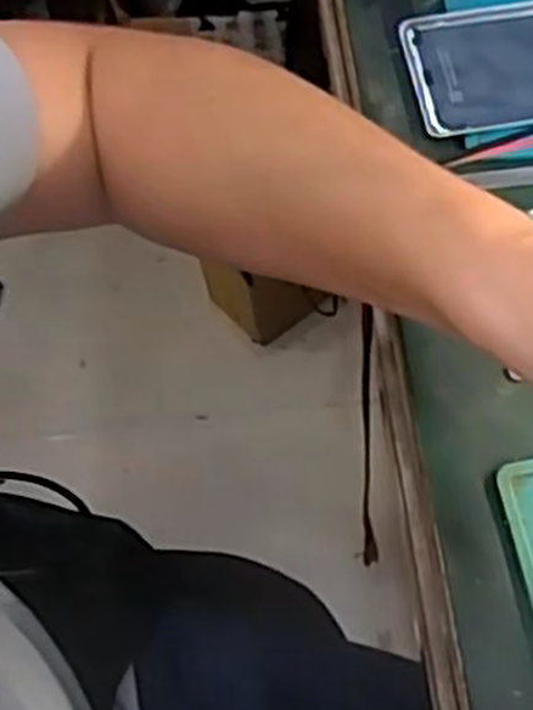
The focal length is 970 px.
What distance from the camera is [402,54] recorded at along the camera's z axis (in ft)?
1.59

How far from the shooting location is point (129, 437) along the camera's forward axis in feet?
4.18

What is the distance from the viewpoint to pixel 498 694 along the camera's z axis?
0.33 metres

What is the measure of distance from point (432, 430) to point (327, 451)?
32.39 inches

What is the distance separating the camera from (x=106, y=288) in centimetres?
135.6

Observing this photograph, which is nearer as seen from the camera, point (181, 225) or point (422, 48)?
point (181, 225)

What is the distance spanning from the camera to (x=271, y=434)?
1242 millimetres

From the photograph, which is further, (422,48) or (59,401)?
(59,401)

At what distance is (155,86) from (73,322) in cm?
99.8

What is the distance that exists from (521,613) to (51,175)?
243 millimetres

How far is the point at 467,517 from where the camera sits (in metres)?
0.37

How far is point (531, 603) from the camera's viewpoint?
34.8 centimetres

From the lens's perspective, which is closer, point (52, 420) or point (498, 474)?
point (498, 474)

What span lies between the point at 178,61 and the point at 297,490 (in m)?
0.88

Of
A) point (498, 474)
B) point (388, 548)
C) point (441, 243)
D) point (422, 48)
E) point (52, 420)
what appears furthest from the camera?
point (52, 420)

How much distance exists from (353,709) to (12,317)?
2.968ft

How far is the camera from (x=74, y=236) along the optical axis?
54.25 inches

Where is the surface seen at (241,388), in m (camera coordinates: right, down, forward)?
(-0.032, 0.045, 1.280)

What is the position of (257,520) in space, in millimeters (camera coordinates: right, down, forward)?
(-12, 207, 1199)

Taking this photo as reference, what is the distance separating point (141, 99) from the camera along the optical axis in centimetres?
37.0

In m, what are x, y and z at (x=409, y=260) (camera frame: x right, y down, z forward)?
(0.042, -0.028, 0.286)

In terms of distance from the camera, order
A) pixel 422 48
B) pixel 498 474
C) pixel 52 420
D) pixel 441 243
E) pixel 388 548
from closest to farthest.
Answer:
pixel 441 243 → pixel 498 474 → pixel 422 48 → pixel 388 548 → pixel 52 420

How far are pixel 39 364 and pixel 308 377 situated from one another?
36.0 cm
